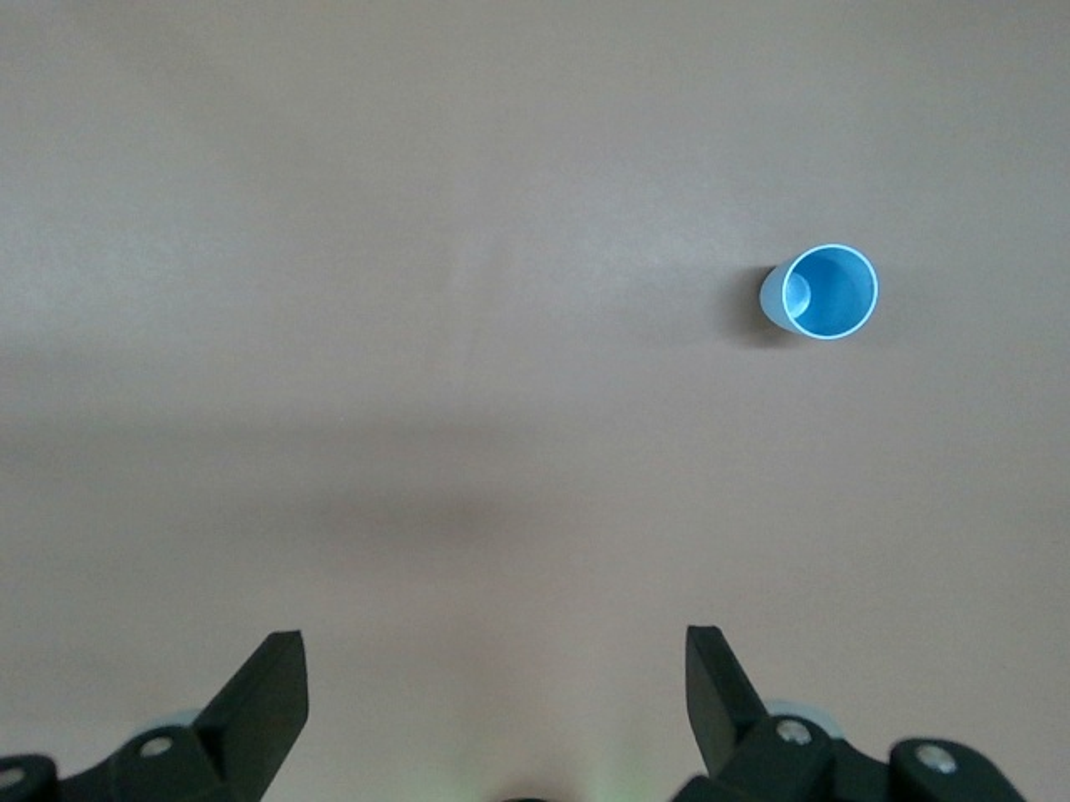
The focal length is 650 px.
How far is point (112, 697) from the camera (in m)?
0.711
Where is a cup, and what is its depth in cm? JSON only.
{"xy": [823, 291], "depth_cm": 61.7}
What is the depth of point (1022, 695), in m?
0.685
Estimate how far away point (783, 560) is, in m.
0.674
